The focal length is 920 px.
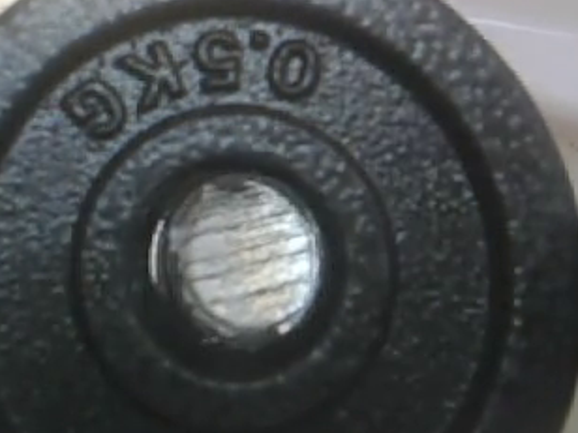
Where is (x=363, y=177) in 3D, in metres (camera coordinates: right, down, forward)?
(0.008, -0.004, 0.097)

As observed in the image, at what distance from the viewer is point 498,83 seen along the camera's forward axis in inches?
3.88

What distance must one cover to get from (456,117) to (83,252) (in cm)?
4.1

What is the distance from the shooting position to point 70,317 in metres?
0.093

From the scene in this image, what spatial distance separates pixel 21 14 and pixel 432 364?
5.5cm

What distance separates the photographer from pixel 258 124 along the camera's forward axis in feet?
0.312

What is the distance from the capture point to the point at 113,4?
9.1cm

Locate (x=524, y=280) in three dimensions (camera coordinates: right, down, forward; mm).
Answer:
(24, 6, 101)

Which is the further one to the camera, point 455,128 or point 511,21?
point 511,21

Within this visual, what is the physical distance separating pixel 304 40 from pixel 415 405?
3.9 cm

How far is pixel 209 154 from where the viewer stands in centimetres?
9.4

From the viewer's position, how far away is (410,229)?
0.323 feet

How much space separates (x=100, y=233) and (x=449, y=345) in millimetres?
38

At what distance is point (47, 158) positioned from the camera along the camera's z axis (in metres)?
0.092

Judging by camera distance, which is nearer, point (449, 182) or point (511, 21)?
point (449, 182)

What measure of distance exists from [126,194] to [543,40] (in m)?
0.128

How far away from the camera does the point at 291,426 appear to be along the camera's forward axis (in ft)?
0.316

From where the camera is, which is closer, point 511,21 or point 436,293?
point 436,293

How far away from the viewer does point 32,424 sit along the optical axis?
0.093 meters

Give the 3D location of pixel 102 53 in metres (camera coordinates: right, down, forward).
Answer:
(-0.019, -0.017, 0.092)

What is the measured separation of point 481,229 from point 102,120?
41mm
